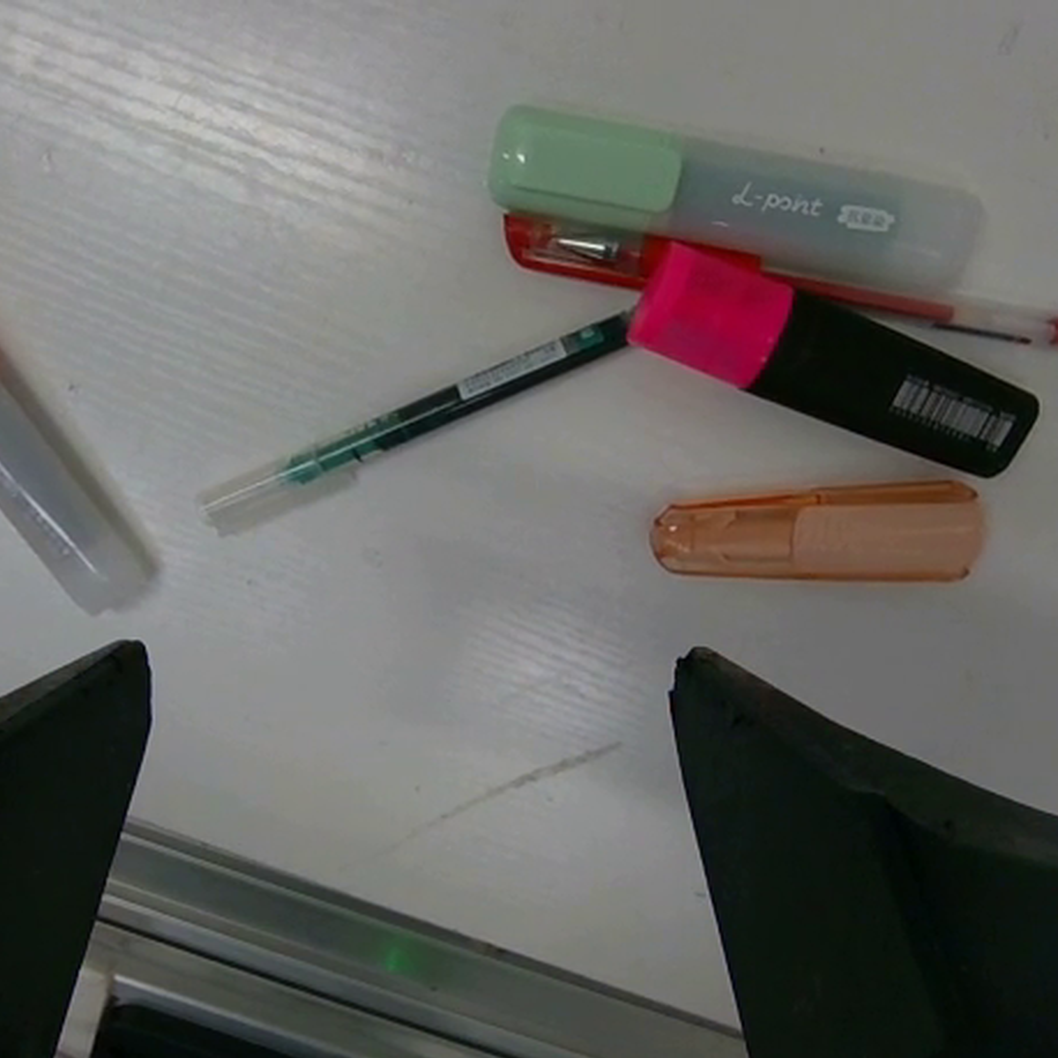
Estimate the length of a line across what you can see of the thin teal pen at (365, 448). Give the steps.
Real size ≈ 13.0 cm
Edge pixels: (205, 519), (624, 335)
Size in pixels = √((624 − 205)² + (519 − 335)²) = 458 px
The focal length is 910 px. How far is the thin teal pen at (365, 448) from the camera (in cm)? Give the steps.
Distance from the camera = focal length × real size ÷ size in pixels = 910 × 13.0 ÷ 458 = 25.8 cm
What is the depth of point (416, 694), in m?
0.28
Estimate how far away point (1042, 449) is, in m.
0.24
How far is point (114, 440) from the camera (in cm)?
26.4
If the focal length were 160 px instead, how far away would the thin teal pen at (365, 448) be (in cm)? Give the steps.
Distance from the camera = focal length × real size ÷ size in pixels = 160 × 13.0 ÷ 458 = 4.5 cm
